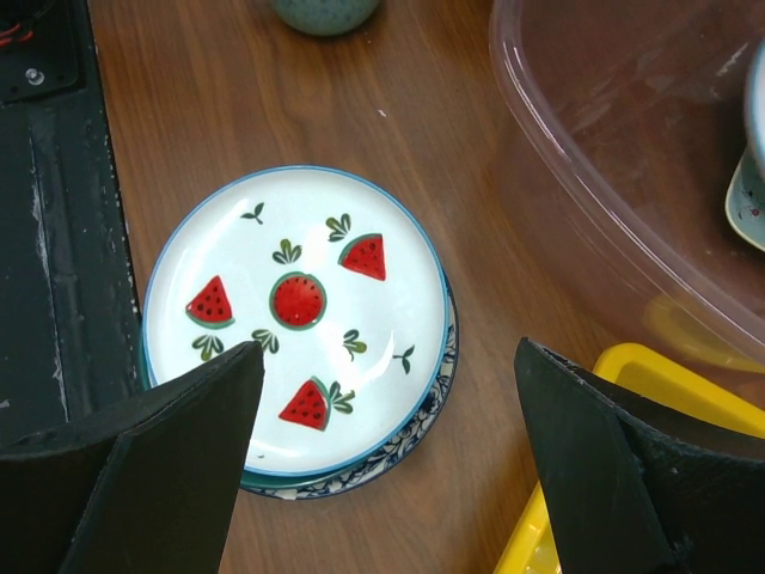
Based on the image, should the gripper go right or left to line up with the yellow tray at 638,370?
Answer:
Right
If the yellow tray at 638,370 stays put, which way does the plate at 301,260 go to reach it, right or left?
Answer:
Right
To put the yellow tray at 638,370 at the plate at 301,260, which way in the frame must it move? Answer with up or down.
Answer:
Up
